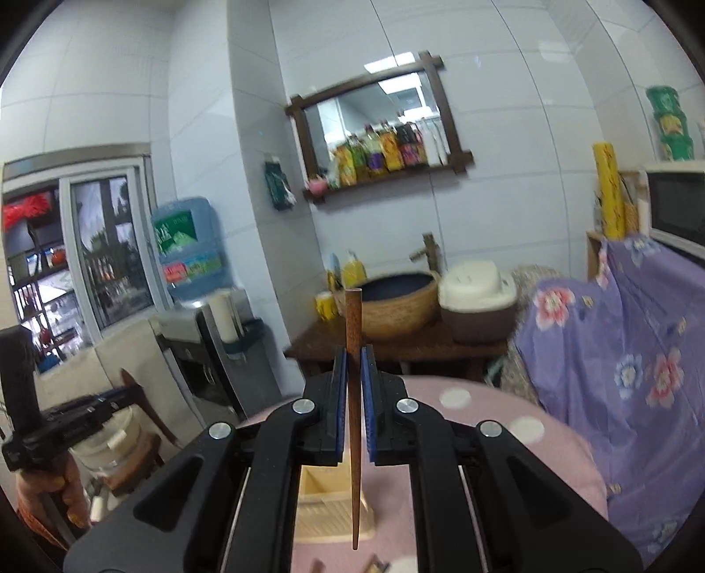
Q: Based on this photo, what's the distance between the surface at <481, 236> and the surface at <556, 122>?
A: around 65.0 cm
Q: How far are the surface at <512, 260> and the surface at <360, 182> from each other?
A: around 73.1 cm
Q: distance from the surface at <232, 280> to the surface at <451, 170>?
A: around 102.9 cm
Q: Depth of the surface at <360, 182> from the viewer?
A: around 106.9 cm
